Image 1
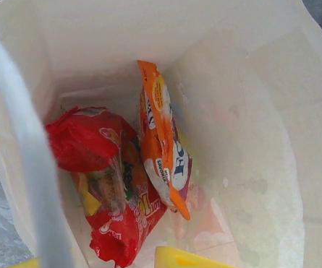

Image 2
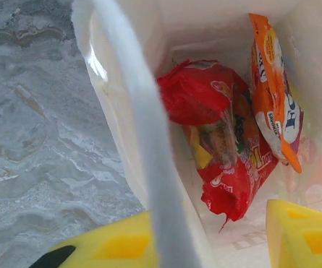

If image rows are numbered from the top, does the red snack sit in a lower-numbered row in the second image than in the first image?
yes
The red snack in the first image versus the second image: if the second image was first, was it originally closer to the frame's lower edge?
no
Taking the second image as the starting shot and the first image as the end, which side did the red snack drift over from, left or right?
right
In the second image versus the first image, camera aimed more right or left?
left
